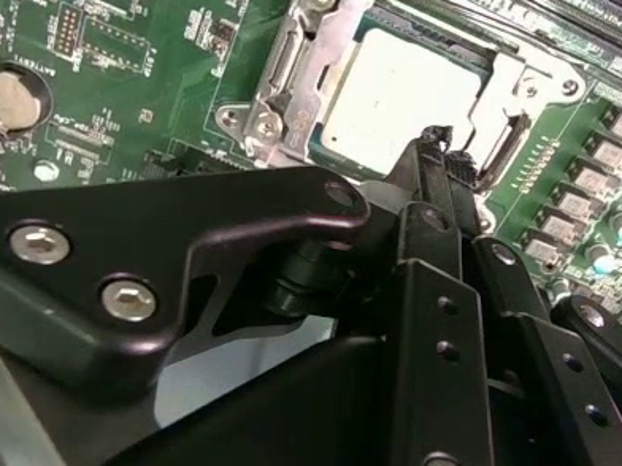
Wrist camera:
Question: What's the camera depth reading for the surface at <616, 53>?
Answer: ~0.180 meters.

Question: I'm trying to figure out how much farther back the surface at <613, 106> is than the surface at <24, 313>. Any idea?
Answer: ~0.119 meters.

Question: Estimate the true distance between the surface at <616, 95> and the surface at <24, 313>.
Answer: ~0.180 meters.

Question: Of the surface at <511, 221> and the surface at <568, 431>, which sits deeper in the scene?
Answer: The surface at <511, 221>.

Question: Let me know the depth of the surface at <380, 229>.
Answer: ~0.116 meters.

